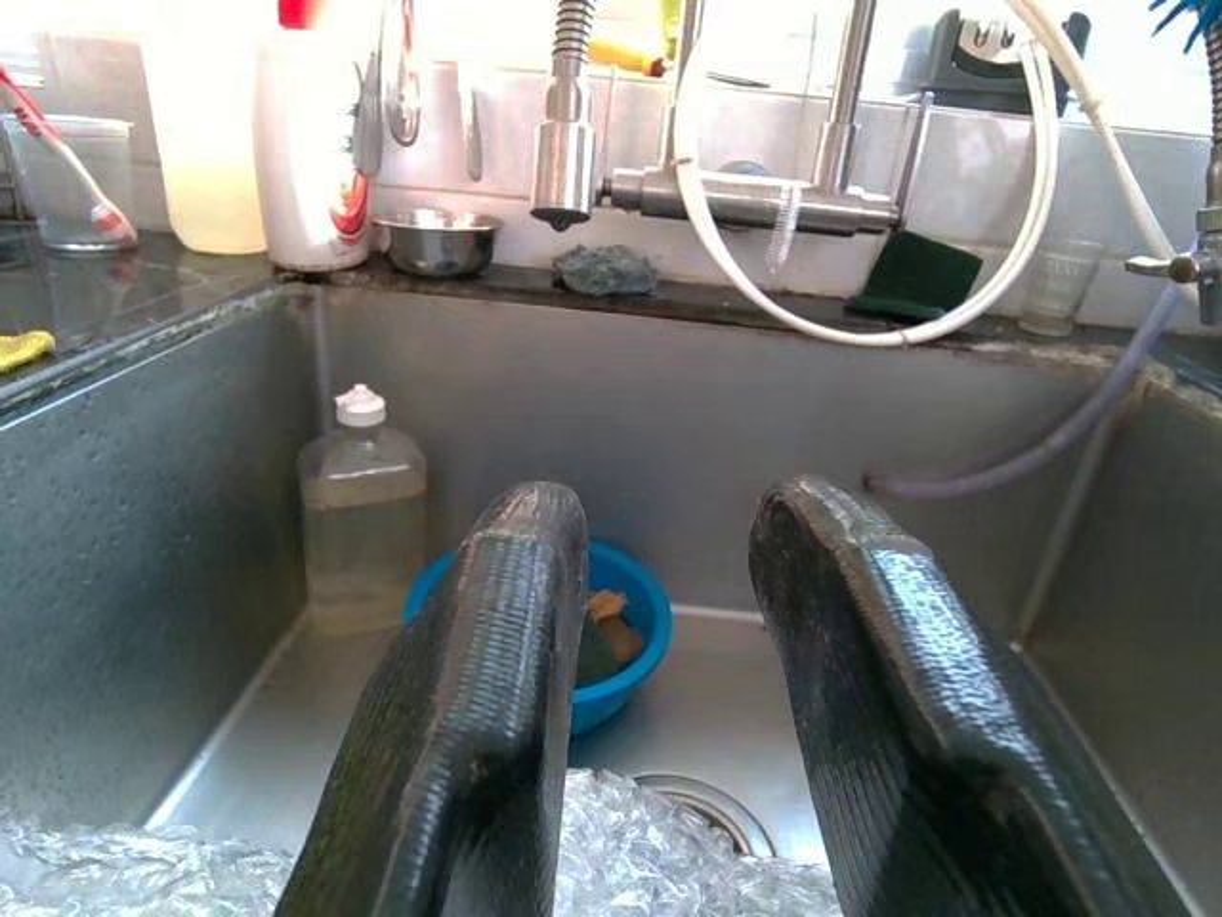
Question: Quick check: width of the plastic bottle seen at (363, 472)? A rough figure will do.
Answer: 77 millimeters

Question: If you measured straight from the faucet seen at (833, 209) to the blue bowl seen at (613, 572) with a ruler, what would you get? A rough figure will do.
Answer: Best guess: 277 millimeters.

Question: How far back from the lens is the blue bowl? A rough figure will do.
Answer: The camera is 535 millimeters from the blue bowl.

